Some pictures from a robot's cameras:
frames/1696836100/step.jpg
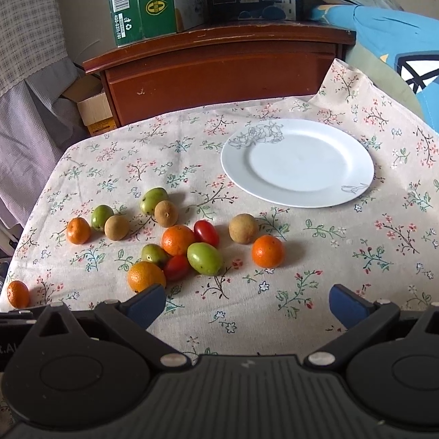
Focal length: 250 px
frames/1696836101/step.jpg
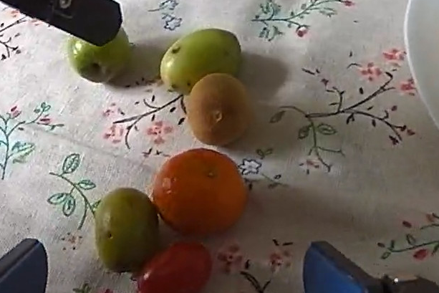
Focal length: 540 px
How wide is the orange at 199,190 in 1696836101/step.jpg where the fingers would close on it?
1.3 in
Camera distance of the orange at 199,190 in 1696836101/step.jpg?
7.3 in
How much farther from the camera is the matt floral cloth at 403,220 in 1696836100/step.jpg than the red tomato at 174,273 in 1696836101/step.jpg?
3.2 in
